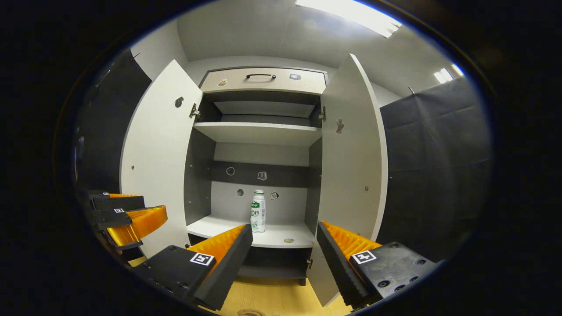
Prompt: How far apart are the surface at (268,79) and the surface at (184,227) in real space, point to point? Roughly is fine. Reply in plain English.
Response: ~69 centimetres

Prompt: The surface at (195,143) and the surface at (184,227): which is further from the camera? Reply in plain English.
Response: The surface at (195,143) sits farther back.

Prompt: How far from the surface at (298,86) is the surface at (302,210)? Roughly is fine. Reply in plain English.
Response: Around 61 centimetres.

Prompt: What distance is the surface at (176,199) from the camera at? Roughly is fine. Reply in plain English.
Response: 34 centimetres from the camera.

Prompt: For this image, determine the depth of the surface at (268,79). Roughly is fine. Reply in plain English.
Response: Roughly 45 centimetres from the viewpoint.

